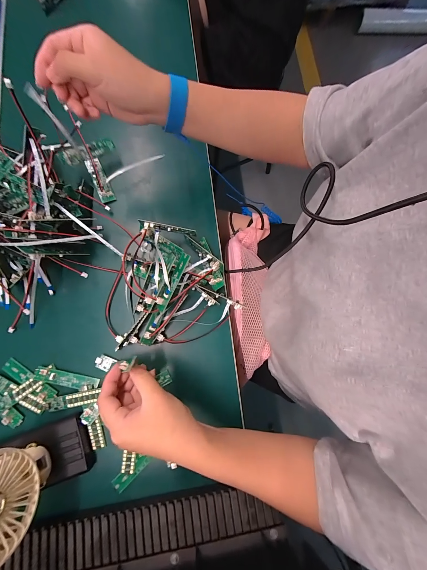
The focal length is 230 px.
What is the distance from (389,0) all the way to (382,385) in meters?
2.205

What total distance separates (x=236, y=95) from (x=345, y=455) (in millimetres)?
432

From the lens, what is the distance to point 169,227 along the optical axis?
0.321m

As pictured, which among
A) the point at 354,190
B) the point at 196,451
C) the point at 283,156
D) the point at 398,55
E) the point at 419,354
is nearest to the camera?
the point at 419,354

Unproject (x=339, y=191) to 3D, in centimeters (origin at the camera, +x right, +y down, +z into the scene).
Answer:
(14.7, -11.0, 26.6)

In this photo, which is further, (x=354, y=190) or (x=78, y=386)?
(x=78, y=386)

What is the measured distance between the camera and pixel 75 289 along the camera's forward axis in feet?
1.104

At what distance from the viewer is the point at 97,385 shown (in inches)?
12.32

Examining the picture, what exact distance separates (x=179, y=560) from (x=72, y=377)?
24.8 centimetres

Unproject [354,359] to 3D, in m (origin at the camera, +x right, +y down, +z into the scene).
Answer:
(0.120, 0.063, 0.194)

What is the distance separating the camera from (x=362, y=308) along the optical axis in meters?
0.210

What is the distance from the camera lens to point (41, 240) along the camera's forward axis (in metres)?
0.279

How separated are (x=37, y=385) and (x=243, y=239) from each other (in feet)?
1.341

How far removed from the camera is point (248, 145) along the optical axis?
0.315 metres

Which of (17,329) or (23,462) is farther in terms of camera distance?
(17,329)

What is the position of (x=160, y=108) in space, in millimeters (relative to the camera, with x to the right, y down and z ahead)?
(-58, -194, 249)

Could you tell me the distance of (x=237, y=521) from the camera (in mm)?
274

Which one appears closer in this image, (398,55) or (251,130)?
(251,130)

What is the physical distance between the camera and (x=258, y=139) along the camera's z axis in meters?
0.312

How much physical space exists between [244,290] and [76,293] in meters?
0.265

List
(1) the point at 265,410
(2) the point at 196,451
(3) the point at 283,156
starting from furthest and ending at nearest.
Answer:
(1) the point at 265,410, (3) the point at 283,156, (2) the point at 196,451

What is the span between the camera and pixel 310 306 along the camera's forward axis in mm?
252

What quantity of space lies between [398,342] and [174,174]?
1.237 ft
